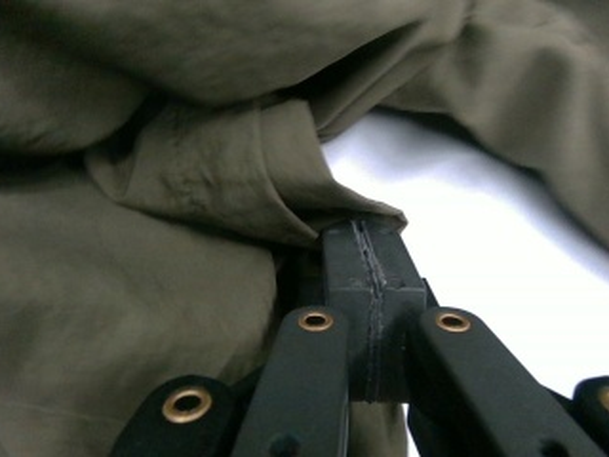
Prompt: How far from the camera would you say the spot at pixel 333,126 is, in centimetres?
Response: The depth is 15.3 centimetres.

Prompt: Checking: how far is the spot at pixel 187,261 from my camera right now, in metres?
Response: I'd estimate 0.101 metres.

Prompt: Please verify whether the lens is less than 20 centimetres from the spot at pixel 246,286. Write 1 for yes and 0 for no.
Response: 1

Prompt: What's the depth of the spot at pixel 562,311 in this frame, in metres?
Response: I'd estimate 0.131 metres.

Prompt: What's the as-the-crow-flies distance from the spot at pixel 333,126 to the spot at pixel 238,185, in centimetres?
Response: Around 5.6 centimetres, point to point.

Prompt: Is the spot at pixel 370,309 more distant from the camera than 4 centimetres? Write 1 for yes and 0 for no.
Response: 1

